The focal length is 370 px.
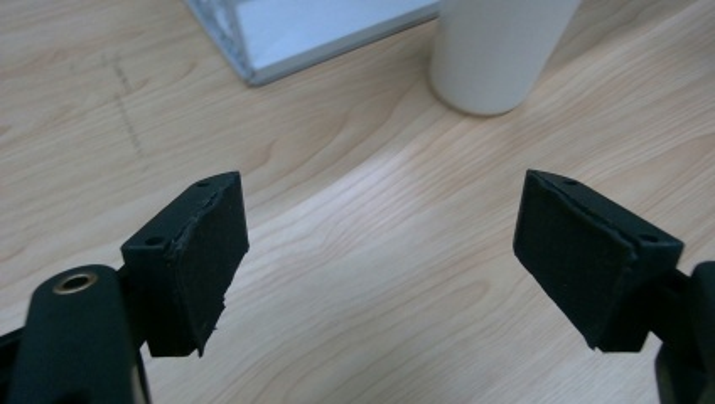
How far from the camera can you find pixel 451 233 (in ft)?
0.631

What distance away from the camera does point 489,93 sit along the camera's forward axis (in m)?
0.222

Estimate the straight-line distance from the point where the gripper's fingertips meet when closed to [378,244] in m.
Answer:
0.078

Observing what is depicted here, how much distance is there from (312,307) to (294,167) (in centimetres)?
8.2

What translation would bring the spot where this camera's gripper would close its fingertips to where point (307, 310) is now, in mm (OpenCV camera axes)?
(-33, 48, 57)

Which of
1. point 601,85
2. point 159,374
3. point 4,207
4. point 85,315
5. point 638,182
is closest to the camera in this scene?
point 85,315

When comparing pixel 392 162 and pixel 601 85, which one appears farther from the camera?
pixel 601 85

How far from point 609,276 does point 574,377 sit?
0.369 ft

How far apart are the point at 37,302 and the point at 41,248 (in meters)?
0.157

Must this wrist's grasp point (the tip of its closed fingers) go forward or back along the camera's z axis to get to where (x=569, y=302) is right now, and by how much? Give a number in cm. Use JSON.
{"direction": "back", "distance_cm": 2.7}

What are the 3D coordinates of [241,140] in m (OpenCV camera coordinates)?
(-0.070, -0.037, 0.220)

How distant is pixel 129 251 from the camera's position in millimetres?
67

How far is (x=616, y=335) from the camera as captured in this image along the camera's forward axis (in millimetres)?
74

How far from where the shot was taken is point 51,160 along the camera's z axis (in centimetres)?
20.7

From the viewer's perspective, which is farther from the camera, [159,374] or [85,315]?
[159,374]

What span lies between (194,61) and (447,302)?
0.231 metres

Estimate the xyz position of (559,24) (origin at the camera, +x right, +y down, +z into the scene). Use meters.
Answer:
(0.106, -0.094, 0.191)

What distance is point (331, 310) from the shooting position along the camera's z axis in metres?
0.169

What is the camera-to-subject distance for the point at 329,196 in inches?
7.92

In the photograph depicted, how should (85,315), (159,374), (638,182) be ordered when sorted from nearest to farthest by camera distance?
(85,315)
(159,374)
(638,182)

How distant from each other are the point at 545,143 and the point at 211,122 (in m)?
0.209

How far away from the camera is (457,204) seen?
202 mm

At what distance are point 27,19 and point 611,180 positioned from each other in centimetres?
42.1

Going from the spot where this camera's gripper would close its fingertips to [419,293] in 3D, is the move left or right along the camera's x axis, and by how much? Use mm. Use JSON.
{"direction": "right", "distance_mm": 19}

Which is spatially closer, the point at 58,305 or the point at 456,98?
the point at 58,305

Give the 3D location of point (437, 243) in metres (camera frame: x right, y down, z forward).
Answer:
(0.041, 0.021, 0.189)

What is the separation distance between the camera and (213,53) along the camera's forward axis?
0.860 feet
